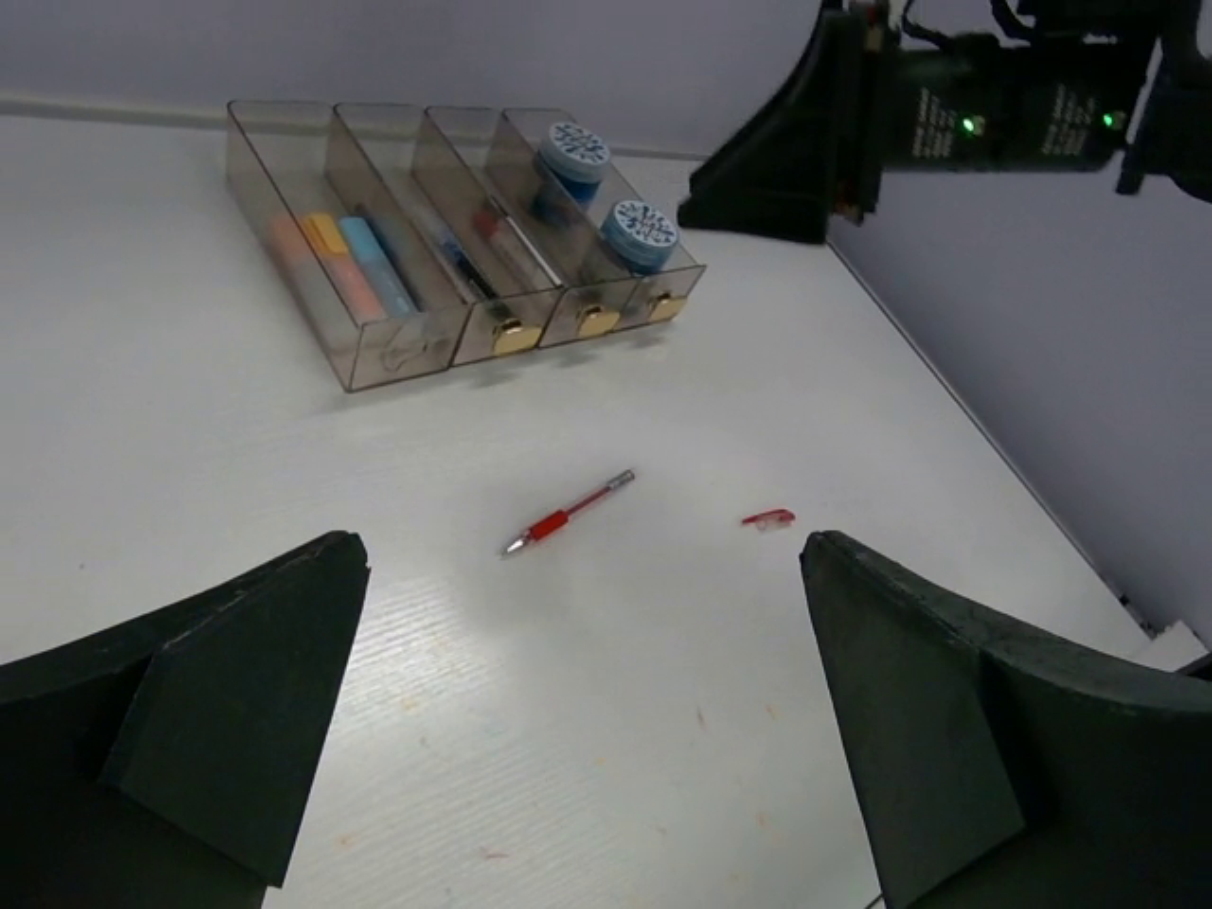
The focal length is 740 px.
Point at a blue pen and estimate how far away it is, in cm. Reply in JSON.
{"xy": [364, 245], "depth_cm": 54.5}
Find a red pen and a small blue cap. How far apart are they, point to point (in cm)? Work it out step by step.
Red pen: pixel (557, 519), depth ~ 49.6 cm
Small blue cap: pixel (637, 228), depth ~ 61.0 cm
Difference in the image plane ~ 23.9 cm
Depth difference = 61.0 - 49.6 = 11.4 cm
Distance = sqrt(difference in the image plane**2 + depth difference**2) = sqrt(23.9**2 + 11.4**2) = 26.5 cm
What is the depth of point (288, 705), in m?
0.12
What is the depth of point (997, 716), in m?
0.08
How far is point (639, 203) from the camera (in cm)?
63.4
